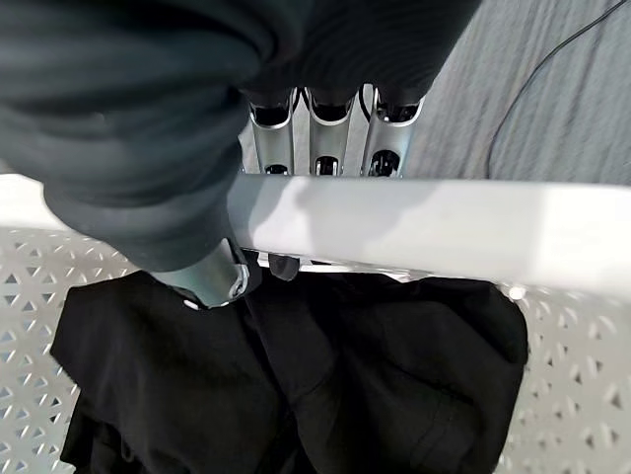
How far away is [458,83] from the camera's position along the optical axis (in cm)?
54.6

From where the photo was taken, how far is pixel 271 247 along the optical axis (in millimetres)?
80

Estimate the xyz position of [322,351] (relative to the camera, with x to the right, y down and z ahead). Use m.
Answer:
(0.011, 0.049, 0.153)

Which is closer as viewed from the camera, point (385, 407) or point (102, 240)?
point (102, 240)

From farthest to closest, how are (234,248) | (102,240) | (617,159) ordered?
1. (617,159)
2. (234,248)
3. (102,240)

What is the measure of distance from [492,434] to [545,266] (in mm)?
130

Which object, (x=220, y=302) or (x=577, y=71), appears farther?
(x=577, y=71)

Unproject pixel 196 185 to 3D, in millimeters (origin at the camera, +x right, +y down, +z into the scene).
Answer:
(-18, -12, 54)

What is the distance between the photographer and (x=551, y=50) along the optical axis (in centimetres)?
49.4

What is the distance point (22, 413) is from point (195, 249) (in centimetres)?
23.9

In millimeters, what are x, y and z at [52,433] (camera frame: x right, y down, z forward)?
(-147, 108, 184)

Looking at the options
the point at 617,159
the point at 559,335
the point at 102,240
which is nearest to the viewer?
the point at 102,240

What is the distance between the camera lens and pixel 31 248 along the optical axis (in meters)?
0.175

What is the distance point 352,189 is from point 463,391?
0.134m

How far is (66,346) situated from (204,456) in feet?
0.354

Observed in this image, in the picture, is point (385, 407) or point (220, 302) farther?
point (385, 407)

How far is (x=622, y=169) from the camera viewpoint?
468mm

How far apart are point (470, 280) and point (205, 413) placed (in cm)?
14.7

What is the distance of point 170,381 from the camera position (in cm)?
15.3

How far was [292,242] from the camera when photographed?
7.7 centimetres

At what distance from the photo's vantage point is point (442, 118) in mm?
559

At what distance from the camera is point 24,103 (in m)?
0.035

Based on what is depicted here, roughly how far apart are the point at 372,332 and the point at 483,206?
0.115 metres
